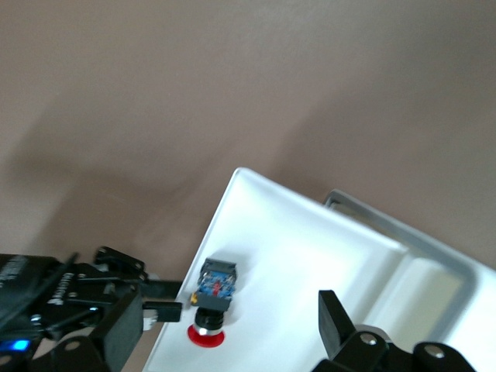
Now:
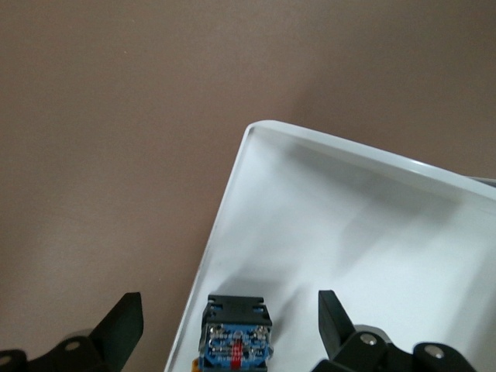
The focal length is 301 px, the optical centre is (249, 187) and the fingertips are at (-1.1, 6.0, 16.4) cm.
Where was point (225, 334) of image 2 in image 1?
[212, 276]
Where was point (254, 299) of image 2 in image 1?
[231, 263]
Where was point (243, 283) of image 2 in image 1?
[226, 253]
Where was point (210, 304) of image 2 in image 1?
[206, 262]
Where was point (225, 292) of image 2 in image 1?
[215, 257]
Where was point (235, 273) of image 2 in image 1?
[221, 248]
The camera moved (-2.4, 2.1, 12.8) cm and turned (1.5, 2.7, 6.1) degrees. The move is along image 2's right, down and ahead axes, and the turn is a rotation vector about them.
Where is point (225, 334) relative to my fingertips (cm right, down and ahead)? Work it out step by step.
Match in image 1: (212, 276)
Lens distortion: small
With the camera's turn undone = (212, 276) rotated by (-1.5, -2.7, -6.1) degrees = (207, 289)
Shift in y = 289 − 334 = -45 px
Pixels from centre = 289 − 187 = 102 px
Depth = (focal length × move down − pixels from centre × move ahead) ÷ shift = (301 × 2.1 − 102 × 12.8) ÷ (-45) = (632.1 − 1305.6) ÷ (-45) = -673.5 ÷ (-45) = 15.0 cm
Right of the camera = (x − centre x) × depth ÷ focal length = (225 − 249) × 15.0 ÷ 301 = -1.2 cm
Down from the camera = (y − centre y) × depth ÷ focal length = (334 − 187) × 15.0 ÷ 301 = 7.3 cm
Offset = (right, down, depth) − fingertips = (-1.2, 7.3, 15.0) − (-1.1, 6.0, 16.4) = (-0.1, 1.3, -1.4) cm
Between the fingers? maybe
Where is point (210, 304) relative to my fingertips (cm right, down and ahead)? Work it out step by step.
Match in image 1: (206, 262)
Lens distortion: small
With the camera's turn undone = (206, 262) rotated by (-1.5, -2.7, -6.1) degrees = (200, 276)
Shift in y = 276 − 304 = -28 px
Pixels from centre = 276 − 187 = 89 px
Depth = (focal length × move down − pixels from centre × move ahead) ÷ shift = (301 × 2.1 − 89 × 12.8) ÷ (-28) = (632.1 − 1139.2) ÷ (-28) = -507.1 ÷ (-28) = 18.1 cm
Right of the camera = (x − centre x) × depth ÷ focal length = (210 − 249) × 18.1 ÷ 301 = -2.3 cm
Down from the camera = (y − centre y) × depth ÷ focal length = (304 − 187) × 18.1 ÷ 301 = 7.0 cm
Offset = (right, down, depth) − fingertips = (-2.3, 7.0, 18.1) − (-1.1, 6.0, 16.4) = (-1.2, 1.0, 1.7) cm
Between the fingers? no
